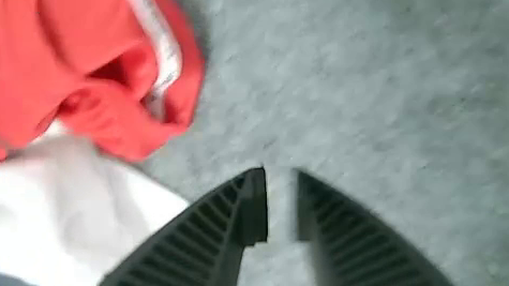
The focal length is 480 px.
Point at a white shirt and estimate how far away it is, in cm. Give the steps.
Position in the image: (56, 215)
Endpoints: (20, 280), (96, 150)
Span in pixels = √((96 − 20)² + (280 − 150)²) = 151 px
Physical span ≈ 7.3 cm
Distance from the camera = focal length × physical span / span in pixels = 480 × 7.3 / 151 = 23.2 cm
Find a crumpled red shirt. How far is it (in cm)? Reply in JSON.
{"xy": [73, 44], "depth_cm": 22.0}
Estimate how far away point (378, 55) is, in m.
0.258
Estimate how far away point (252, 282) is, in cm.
27.4
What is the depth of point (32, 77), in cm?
21.8
